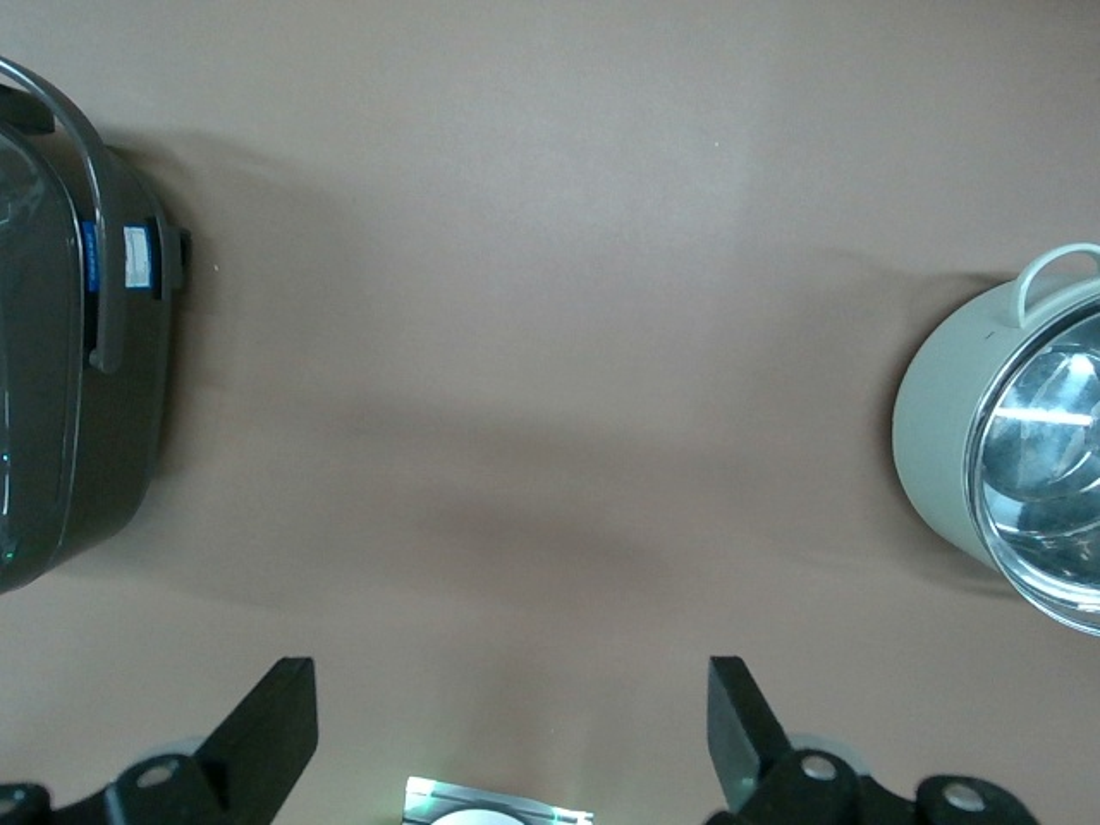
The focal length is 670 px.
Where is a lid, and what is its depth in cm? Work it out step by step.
Location: (40, 241)
Edge pixels: (41, 160), (41, 552)
Apparent size = 552 - 160 = 392 px
Real size ≈ 26.4 cm
Depth = focal length × real size / apparent size = 670 × 26.4 / 392 = 45.1 cm
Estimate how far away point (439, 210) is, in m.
0.564
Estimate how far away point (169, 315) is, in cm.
54.3
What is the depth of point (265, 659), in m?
0.659
